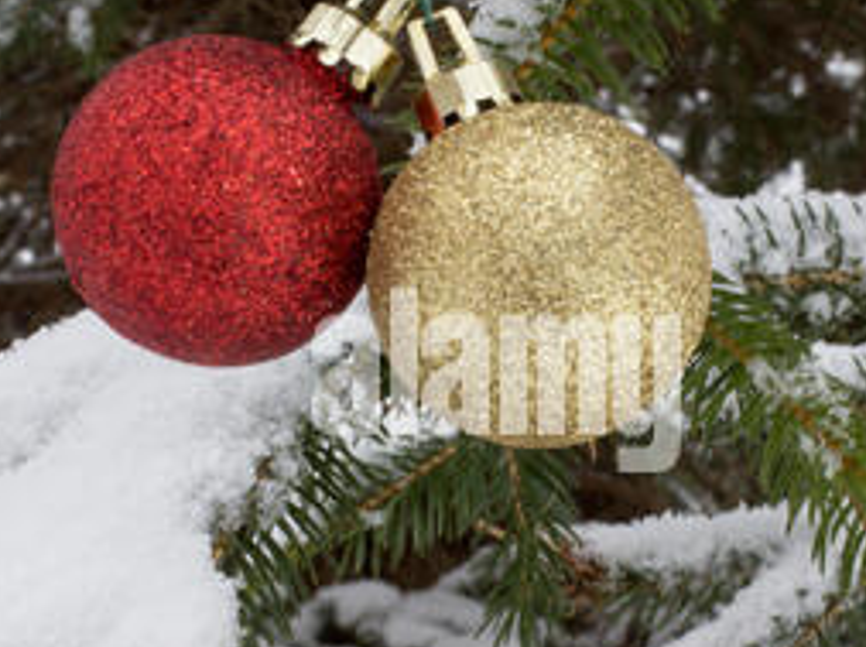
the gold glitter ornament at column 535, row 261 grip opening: 3.8 centimetres
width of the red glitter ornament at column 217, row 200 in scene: 3.8 centimetres
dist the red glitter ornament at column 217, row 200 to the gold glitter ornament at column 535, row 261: 3.7 centimetres
